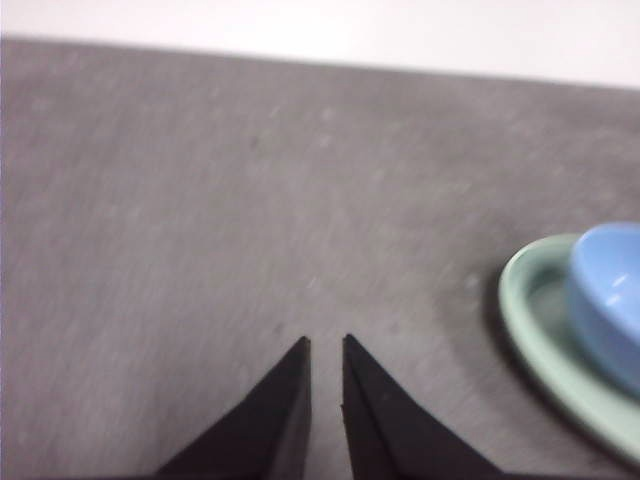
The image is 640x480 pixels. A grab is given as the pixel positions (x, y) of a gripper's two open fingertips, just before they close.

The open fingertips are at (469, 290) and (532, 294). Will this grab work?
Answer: Yes

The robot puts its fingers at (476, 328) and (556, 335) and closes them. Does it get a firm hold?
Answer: Yes

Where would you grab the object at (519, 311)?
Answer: [[474, 325], [558, 337]]

